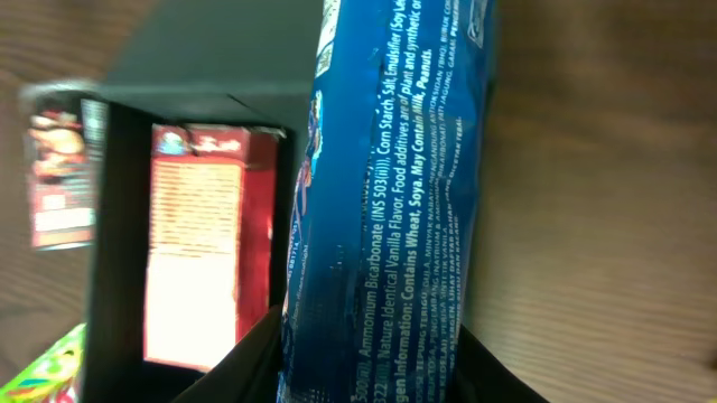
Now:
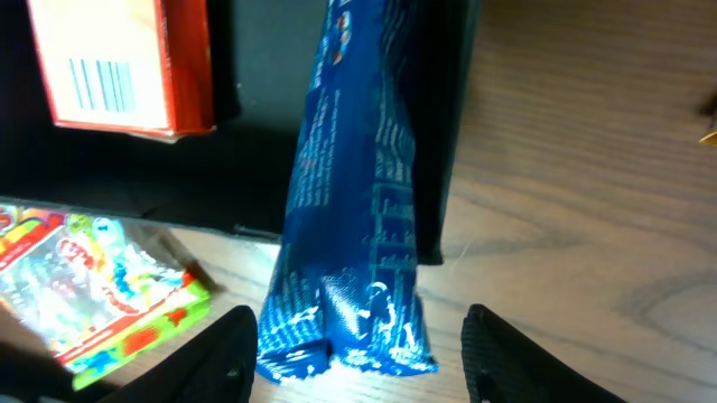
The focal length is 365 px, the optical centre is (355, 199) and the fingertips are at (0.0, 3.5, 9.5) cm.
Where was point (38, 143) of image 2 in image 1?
[129, 382]
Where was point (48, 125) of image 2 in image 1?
[140, 363]
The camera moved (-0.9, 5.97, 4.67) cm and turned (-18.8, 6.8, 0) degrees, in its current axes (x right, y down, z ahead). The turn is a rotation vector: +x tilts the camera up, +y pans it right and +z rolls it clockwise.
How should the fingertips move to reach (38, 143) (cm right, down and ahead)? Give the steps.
Same point in image 1: (129, 382)
Lens distortion: small
Corrected for the turn = (129, 382) rotated by (18.8, -6.8, 0) degrees = (92, 258)
Disparity in y = 258 - 143 = 115 px
Pixels from centre = 258 - 199 = 59 px
Depth = (focal length * move down - pixels from centre * move ahead) / disparity = (365 * 5.97 - 59 * 4.67) / 115 = (2179.05 - 275.53) / 115 = 1903.52 / 115 = 16.6 cm
Right of the camera ~ -14.6 cm
Down from the camera ~ -2.6 cm
Offset = (right, down, depth) - fingertips = (-14.6, -2.6, 16.6) - (0.0, 3.5, 9.5) = (-14.6, -6.1, 7.1) cm
Between the fingers? no
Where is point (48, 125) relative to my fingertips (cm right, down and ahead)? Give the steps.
Same point in image 1: (140, 363)
Lens distortion: small
Corrected for the turn = (140, 363) rotated by (18.8, -6.8, 0) degrees = (100, 240)
Disparity in y = 240 - 125 = 115 px
Pixels from centre = 240 - 199 = 41 px
Depth = (focal length * move down - pixels from centre * move ahead) / disparity = (365 * 5.97 - 41 * 4.67) / 115 = (2179.05 - 191.47) / 115 = 1987.58 / 115 = 17.3 cm
Right of the camera ~ -14.7 cm
Down from the camera ~ -3.6 cm
Offset = (right, down, depth) - fingertips = (-14.7, -3.6, 17.3) - (0.0, 3.5, 9.5) = (-14.7, -7.1, 7.8) cm
Between the fingers? no
